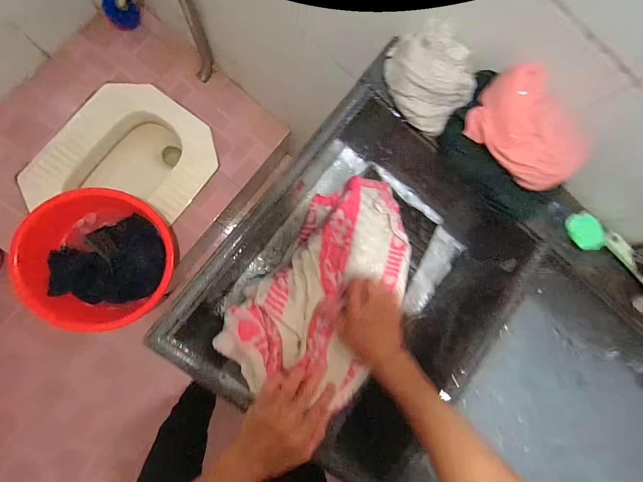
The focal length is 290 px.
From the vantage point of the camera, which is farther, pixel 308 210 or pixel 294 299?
pixel 308 210

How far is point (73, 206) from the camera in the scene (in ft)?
2.60

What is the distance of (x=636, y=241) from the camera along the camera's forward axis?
454 mm

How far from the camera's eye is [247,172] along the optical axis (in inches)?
38.18

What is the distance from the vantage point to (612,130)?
342 millimetres

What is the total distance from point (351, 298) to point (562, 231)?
0.36 metres

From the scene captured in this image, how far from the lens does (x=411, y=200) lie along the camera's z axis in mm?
586

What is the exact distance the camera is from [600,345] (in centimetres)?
49.1

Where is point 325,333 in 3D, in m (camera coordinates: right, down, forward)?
(0.007, 0.135, 0.428)

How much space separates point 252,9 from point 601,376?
120.3 cm

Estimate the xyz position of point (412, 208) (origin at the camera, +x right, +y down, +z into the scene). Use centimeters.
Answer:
(17.8, -6.4, 57.7)

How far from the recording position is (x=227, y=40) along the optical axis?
925mm

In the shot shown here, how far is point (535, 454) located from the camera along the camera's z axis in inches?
22.23

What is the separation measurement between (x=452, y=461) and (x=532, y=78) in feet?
1.44

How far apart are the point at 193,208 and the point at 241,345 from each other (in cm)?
67.5

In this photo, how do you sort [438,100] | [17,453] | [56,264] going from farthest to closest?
1. [17,453]
2. [56,264]
3. [438,100]

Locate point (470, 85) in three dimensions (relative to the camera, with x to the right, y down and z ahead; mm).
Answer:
(198, -206, 391)

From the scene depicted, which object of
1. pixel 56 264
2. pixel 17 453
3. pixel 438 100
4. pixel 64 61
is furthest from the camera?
pixel 17 453

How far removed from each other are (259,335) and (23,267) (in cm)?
77.3

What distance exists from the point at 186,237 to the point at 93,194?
26.0 cm

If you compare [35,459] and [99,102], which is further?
[35,459]

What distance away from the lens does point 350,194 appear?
0.53 metres
